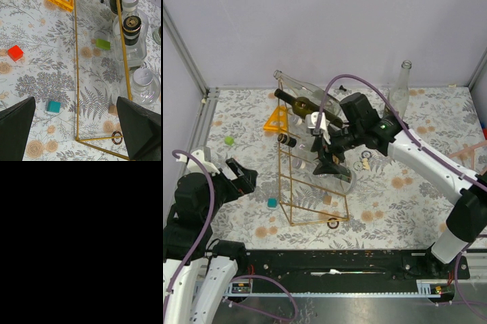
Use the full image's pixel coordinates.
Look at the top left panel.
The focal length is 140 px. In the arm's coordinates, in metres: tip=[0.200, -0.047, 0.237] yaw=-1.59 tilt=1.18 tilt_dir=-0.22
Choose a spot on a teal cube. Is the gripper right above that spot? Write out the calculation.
Teal cube: at (53, 106)
Where the gripper would land: (36, 111)
Offset right in the image ≈ 0.035 m
Offset up in the image ≈ 0.014 m
Image right, in the arm's axes = (cos(yaw), sin(yaw)) = (cos(-1.59), sin(-1.59)) = (-0.019, -1.000)
Image up, in the arm's axes = (-sin(yaw), cos(yaw)) = (1.000, -0.019)
Move = offset right · image right + offset up · image up = 0.035 · (-0.019, -1.000) + 0.014 · (1.000, -0.019) = (0.013, -0.035) m
New position = tip + move = (0.200, -0.047) + (0.013, -0.035) = (0.213, -0.082) m
Length of the move = √(0.013² + (-0.035)²) = 0.037 m
Lined up (within 0.02 m)? 0.037 ≥ 0.02, so no
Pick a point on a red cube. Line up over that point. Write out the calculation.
Red cube: at (15, 53)
Where the gripper would land: (36, 111)
Offset right in the image ≈ -0.063 m
Offset up in the image ≈ 0.131 m
Image right, in the arm's axes = (cos(yaw), sin(yaw)) = (cos(-1.59), sin(-1.59)) = (-0.019, -1.000)
Image up, in the arm's axes = (-sin(yaw), cos(yaw)) = (1.000, -0.019)
Move = offset right · image right + offset up · image up = -0.063 · (-0.019, -1.000) + 0.131 · (1.000, -0.019) = (0.132, 0.061) m
New position = tip + move = (0.200, -0.047) + (0.132, 0.061) = (0.332, 0.014) m
Length of the move = √(0.132² + 0.061²) = 0.145 m
Lined up already (within 0.02 m)? 0.145 ≥ 0.02, so no
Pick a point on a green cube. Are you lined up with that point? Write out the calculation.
Green cube: at (103, 44)
Where the gripper would land: (36, 111)
Offset right in the image ≈ 0.203 m
Offset up in the image ≈ 0.229 m
Image right, in the arm's axes = (cos(yaw), sin(yaw)) = (cos(-1.59), sin(-1.59)) = (-0.019, -1.000)
Image up, in the arm's axes = (-sin(yaw), cos(yaw)) = (1.000, -0.019)
Move = offset right · image right + offset up · image up = 0.203 · (-0.019, -1.000) + 0.229 · (1.000, -0.019) = (0.225, -0.207) m
New position = tip + move = (0.200, -0.047) + (0.225, -0.207) = (0.425, -0.254) m
Length of the move = √(0.225² + (-0.207)²) = 0.306 m
Lined up (within 0.02 m)? 0.306 ≥ 0.02, so no
